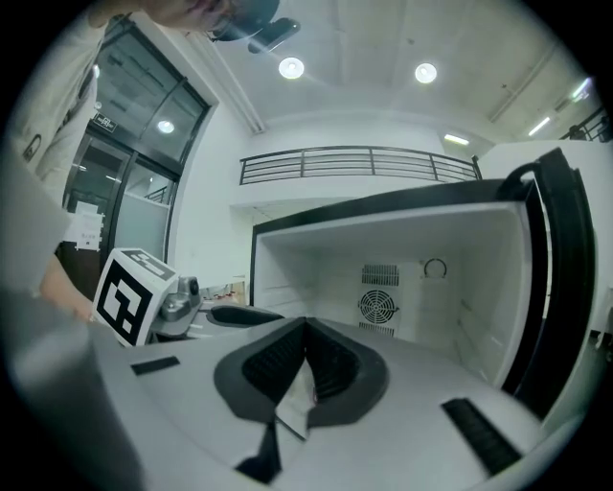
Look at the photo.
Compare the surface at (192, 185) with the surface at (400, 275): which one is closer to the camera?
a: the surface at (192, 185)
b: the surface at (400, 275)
b
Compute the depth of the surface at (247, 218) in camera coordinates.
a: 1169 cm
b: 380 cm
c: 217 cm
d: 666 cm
b
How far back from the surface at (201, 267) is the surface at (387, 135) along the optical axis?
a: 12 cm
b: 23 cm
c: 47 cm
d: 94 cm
c
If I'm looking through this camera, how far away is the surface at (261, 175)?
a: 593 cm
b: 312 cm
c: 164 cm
b
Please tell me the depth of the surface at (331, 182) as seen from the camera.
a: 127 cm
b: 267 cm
b
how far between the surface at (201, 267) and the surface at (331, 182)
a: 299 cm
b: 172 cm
a
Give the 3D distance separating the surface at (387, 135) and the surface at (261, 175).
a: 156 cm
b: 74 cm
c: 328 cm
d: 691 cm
c
